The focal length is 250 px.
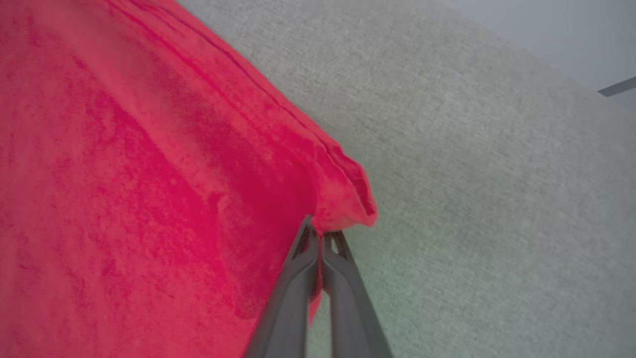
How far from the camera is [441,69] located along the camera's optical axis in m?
0.149

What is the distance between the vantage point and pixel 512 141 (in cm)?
14.7

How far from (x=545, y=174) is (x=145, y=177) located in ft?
0.780

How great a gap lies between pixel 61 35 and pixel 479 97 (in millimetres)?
265

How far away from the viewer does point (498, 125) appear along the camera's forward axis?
0.483 ft

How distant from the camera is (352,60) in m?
0.144

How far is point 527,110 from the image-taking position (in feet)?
0.495

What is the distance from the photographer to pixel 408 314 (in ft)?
0.434

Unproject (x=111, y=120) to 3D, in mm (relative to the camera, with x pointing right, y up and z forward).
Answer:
(-123, 35, 143)

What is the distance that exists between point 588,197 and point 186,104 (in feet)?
0.832

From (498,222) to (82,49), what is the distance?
0.891 feet

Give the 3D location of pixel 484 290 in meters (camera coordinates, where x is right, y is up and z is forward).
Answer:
(0.094, -0.063, 0.136)

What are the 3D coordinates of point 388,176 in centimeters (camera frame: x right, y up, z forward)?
(3.9, 0.1, 13.6)

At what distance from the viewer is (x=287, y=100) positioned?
0.449 feet

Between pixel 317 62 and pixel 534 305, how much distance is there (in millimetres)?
189

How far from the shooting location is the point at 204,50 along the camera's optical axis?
5.56 inches

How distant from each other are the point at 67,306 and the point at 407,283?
0.185 m

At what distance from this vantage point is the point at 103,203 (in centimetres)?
13.8
